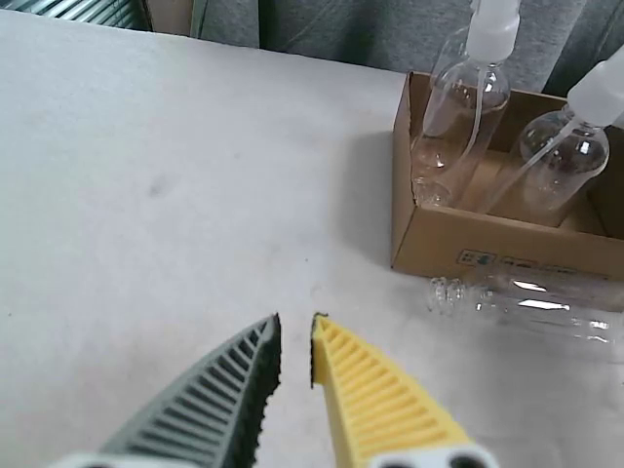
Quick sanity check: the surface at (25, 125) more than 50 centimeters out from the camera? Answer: no
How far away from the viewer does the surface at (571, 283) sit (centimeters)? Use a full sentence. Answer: The depth of the surface at (571, 283) is 24.6 centimeters.
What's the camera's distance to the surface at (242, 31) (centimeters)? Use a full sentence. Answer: The camera is separated from the surface at (242, 31) by 43.2 centimeters.
